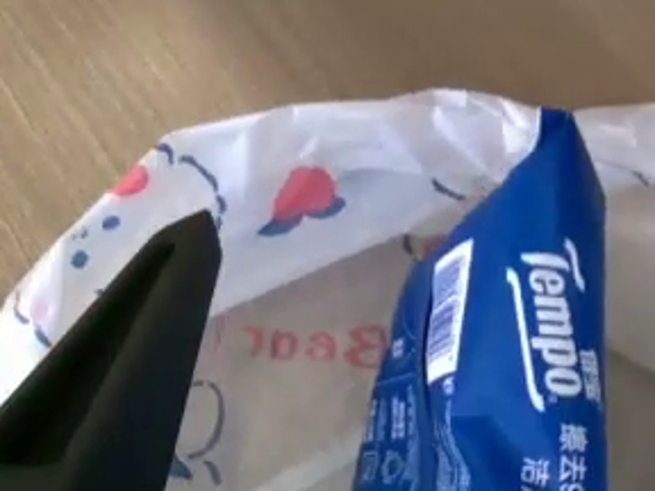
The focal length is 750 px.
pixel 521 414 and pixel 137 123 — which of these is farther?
pixel 137 123

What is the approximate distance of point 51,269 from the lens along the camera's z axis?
206mm

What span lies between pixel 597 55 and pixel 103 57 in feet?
0.675

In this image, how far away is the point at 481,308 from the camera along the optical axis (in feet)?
0.510

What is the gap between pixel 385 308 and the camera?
263 mm

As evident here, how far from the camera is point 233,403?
247 millimetres

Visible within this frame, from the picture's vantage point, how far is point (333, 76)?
1.018 feet

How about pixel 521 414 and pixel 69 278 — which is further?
pixel 69 278

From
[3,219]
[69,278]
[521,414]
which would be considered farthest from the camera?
[3,219]

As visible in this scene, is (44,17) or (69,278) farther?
(44,17)

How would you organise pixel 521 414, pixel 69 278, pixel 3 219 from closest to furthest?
pixel 521 414 → pixel 69 278 → pixel 3 219

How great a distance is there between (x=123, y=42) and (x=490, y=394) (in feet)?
0.753

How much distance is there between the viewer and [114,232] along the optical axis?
0.214 m

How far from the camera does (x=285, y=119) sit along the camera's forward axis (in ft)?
0.745

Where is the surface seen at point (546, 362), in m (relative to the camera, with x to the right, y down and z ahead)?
(0.044, 0.024, 0.146)

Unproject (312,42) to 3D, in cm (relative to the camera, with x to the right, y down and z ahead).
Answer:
(-0.5, -8.5, 31.8)

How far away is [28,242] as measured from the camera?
0.273 meters

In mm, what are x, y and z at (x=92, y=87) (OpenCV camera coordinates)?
(-88, -60, 304)

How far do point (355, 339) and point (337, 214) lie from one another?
43mm

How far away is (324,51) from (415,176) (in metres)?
0.090

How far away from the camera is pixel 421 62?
315mm

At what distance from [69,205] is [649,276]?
0.205m

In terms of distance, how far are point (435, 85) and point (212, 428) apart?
0.162 meters
